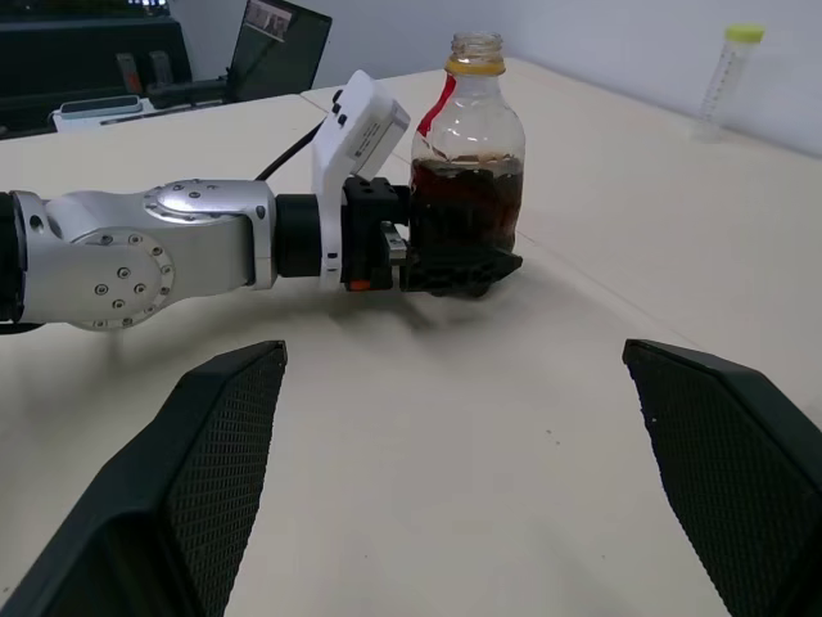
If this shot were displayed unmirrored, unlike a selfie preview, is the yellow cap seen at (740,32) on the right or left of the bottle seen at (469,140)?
right
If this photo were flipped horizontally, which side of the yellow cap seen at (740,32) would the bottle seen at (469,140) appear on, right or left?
right
